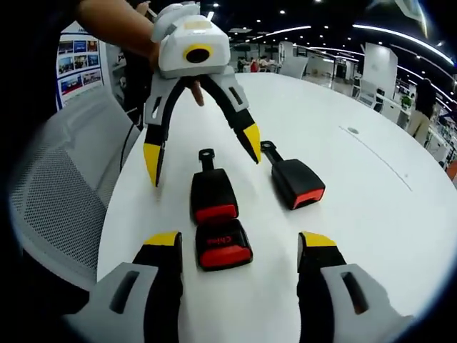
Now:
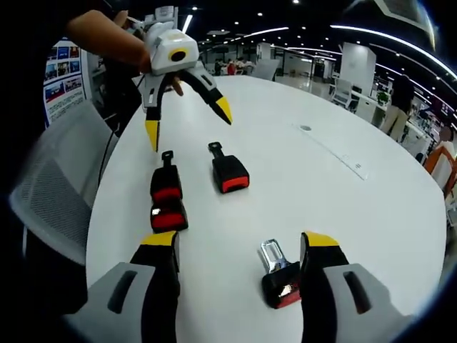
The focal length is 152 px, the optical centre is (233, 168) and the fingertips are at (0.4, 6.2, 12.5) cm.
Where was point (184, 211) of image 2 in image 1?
[246, 238]
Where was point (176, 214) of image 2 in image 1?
[238, 246]
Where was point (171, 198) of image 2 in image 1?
[226, 219]
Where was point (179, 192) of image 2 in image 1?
[235, 209]
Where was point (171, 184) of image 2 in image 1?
[221, 198]
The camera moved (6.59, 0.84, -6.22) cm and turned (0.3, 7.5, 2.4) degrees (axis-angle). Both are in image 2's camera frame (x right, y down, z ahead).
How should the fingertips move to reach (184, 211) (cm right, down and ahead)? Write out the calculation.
Same point in image 1: (246, 238)
Lens distortion: too large to triangulate
Depth ~ 19.8 cm
Right of the camera ~ -6.8 cm
Down from the camera ~ 6.0 cm
Offset = (right, down, depth) - fingertips = (-6.8, 6.0, 19.8) - (0.4, 6.2, 12.5) = (-7.2, -0.2, 7.3) cm
Between the fingers? no
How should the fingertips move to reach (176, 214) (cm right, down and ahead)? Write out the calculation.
Same point in image 1: (238, 246)
Lens distortion: too large to triangulate
Depth ~ 18.0 cm
Right of the camera ~ -7.3 cm
Down from the camera ~ 6.0 cm
Offset = (right, down, depth) - fingertips = (-7.3, 6.0, 18.0) - (0.4, 6.2, 12.5) = (-7.7, -0.2, 5.5) cm
Between the fingers? no
